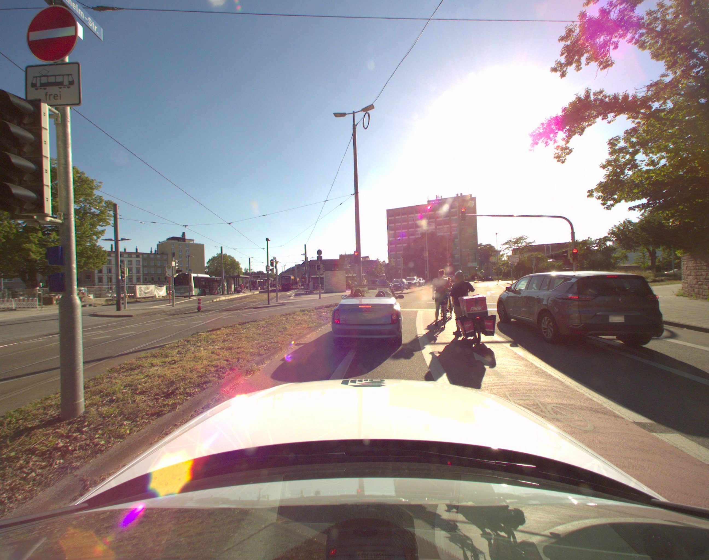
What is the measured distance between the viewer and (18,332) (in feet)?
34.7

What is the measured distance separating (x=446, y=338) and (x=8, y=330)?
18.4 m

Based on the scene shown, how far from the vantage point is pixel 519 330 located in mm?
7675

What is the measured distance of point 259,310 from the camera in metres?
15.9

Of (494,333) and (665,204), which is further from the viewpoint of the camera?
(665,204)

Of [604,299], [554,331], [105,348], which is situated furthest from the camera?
[105,348]

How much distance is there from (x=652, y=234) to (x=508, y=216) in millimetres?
6666

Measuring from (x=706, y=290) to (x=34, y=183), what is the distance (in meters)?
21.8

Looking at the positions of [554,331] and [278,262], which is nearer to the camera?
[554,331]

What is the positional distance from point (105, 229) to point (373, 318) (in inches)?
2181

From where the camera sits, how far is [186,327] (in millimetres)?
10022

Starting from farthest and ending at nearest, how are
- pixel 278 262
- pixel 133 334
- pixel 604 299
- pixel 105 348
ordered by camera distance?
pixel 278 262 > pixel 133 334 > pixel 105 348 > pixel 604 299

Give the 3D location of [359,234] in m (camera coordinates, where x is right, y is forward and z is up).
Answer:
(-0.01, 16.65, 2.73)

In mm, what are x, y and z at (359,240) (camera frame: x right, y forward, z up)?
(-7, 16599, 2359)

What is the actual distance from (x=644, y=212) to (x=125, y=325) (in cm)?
2528

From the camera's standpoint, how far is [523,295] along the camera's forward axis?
293 inches

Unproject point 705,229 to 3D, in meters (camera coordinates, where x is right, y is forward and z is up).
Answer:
(16.03, 12.29, 2.26)

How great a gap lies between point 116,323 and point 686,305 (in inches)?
976

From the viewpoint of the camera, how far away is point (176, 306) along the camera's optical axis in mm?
21036

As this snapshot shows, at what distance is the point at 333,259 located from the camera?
7267 cm

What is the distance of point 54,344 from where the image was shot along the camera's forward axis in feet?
25.3

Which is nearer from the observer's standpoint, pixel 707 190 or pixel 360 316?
pixel 360 316

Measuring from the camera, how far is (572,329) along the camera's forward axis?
5.51 m
